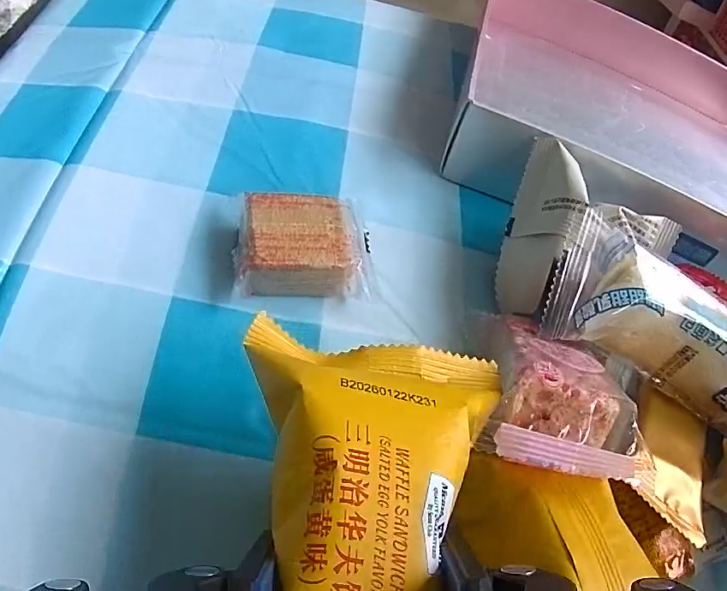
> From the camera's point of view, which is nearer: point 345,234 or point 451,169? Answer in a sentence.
Between point 451,169 and point 345,234, the nearer to the camera turns out to be point 345,234.
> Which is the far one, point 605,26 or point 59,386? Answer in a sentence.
Comparing how far point 605,26 and point 59,386 are from the camera, the farther is point 605,26.
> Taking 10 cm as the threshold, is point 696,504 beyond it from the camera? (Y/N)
Y.
